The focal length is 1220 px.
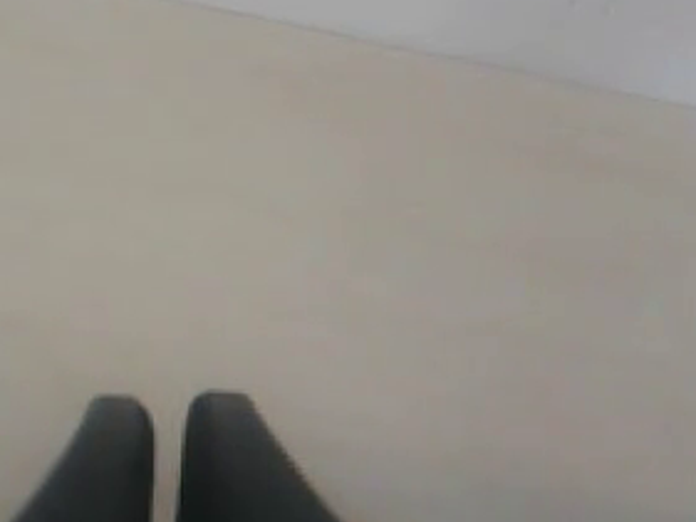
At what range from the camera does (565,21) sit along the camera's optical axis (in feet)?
2.33

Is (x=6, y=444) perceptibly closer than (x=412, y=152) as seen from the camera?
Yes

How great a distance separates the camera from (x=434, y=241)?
0.55m

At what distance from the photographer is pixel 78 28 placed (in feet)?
2.03

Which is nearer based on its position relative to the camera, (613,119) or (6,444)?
(6,444)

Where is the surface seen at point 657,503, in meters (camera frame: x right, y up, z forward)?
(0.103, -0.082, 0.439)

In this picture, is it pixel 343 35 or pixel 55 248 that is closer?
pixel 55 248

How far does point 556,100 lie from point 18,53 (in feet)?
1.00

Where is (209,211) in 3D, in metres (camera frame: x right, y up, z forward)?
(-0.058, 0.021, 0.511)

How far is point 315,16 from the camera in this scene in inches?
27.27

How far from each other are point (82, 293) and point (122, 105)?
150mm

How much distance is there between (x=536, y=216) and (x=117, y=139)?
0.20 m

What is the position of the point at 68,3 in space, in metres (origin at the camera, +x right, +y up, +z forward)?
(-0.150, 0.139, 0.640)

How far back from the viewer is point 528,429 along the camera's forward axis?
45.3cm

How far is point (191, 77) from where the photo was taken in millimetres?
607

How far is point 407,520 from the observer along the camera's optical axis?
39.8 centimetres

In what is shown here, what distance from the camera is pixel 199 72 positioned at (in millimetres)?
614

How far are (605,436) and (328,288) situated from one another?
0.12m

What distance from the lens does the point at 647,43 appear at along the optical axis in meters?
0.72

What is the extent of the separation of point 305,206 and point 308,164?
3.7cm

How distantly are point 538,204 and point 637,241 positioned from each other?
4.7 centimetres
